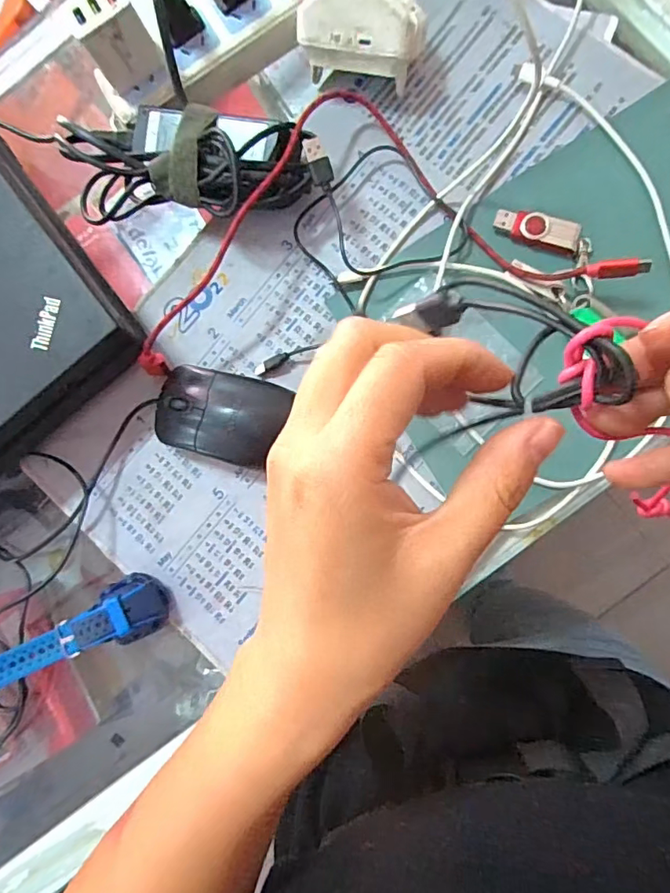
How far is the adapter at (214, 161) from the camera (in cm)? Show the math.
Edge pixels: (63, 156), (303, 141)
Physical size ≈ 15.8 cm
Size in the image = √((303 − 63)² + (156 − 141)²) = 240 px
Focal length ≈ 520 px
Distance from the camera = focal length × physical size ÷ size in the image = 520 × 15.8 ÷ 240 = 34.2 cm
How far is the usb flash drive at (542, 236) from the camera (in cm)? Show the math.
Edge pixels: (494, 219), (580, 243)
Physical size ≈ 5.7 cm
Size in the image = √((580 − 494)² + (243 − 219)²) = 89 px
Distance from the camera = focal length × physical size ÷ size in the image = 520 × 5.7 ÷ 89 = 33.3 cm
